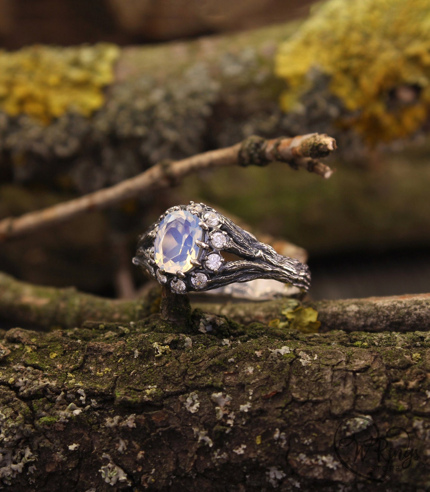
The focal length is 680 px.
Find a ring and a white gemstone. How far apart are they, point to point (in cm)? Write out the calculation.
Ring: pixel (203, 249), depth ≈ 8.3 cm
White gemstone: pixel (177, 241), depth ≈ 8.3 cm
Difference in the image plane ≈ 0.3 cm
Depth difference = 8.3 - 8.3 = 0.0 cm
Distance = √(difference in the image plane² + depth difference²) = √(0.3² + 0.0²) = 0.3 cm
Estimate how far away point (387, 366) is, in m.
0.078
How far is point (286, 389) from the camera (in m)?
0.077
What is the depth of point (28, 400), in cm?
7.9
